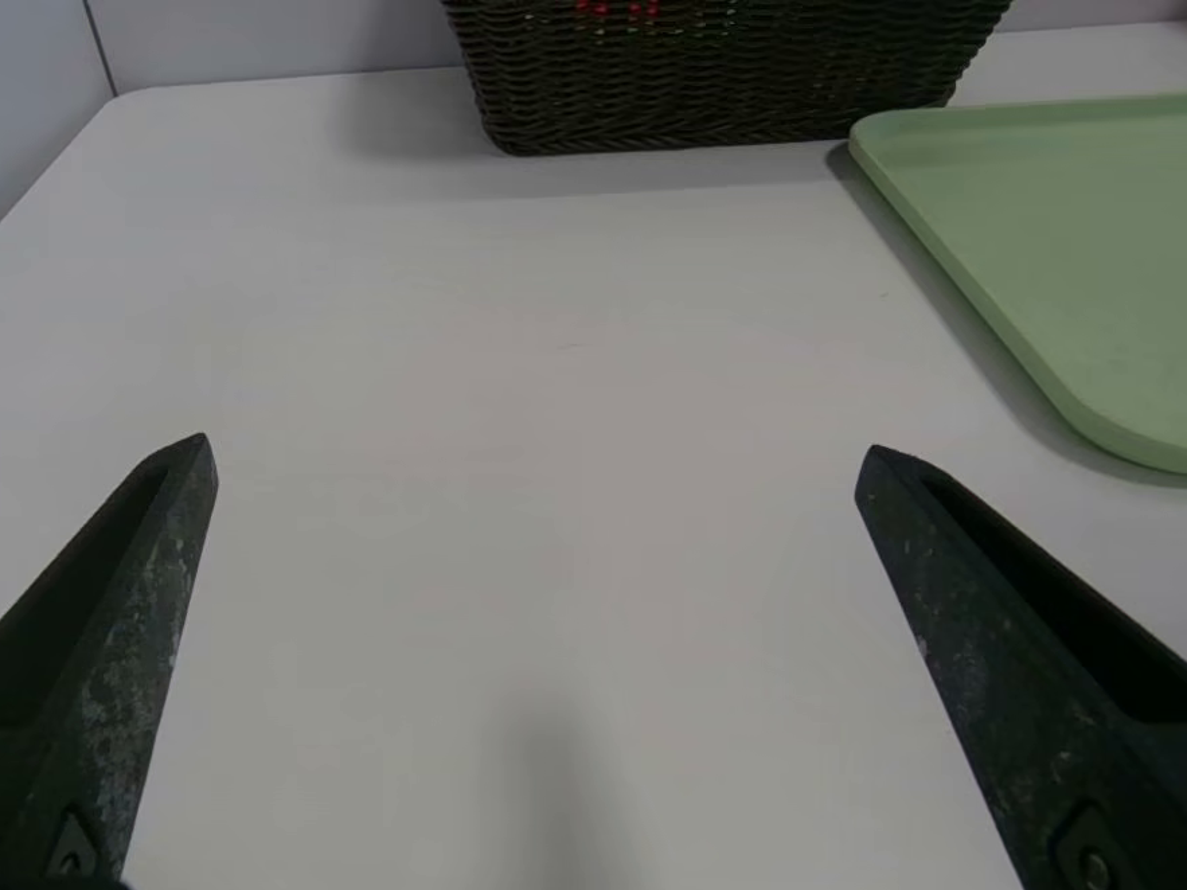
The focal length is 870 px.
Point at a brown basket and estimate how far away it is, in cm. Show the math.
Position in the image: (615, 75)
Edge pixels: (471, 77), (957, 77)
Apparent span = 957 - 471 = 486 px
Real span ~ 23.7 cm
Depth = focal length * real span / apparent span = 870 * 23.7 / 486 = 42.4 cm
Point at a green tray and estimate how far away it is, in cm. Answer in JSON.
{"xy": [1117, 217], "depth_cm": 35.9}
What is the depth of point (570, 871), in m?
0.177
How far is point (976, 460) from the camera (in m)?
0.259
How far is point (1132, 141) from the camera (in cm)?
41.3
